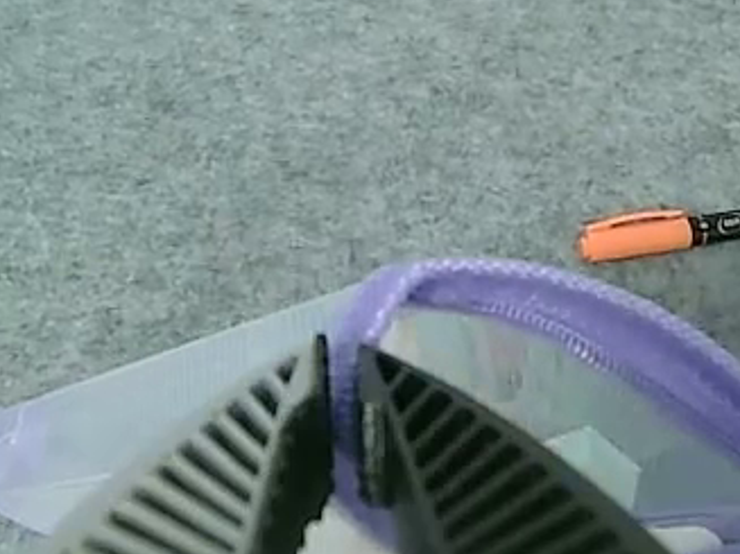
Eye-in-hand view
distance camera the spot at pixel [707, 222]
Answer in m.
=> 0.306 meters.
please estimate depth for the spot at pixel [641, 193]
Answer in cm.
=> 32.0 centimeters.
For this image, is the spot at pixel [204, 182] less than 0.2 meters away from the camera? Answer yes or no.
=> No.
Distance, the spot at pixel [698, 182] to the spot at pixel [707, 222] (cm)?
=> 2.2 centimeters.
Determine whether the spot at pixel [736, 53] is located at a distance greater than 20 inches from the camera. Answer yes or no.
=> No.
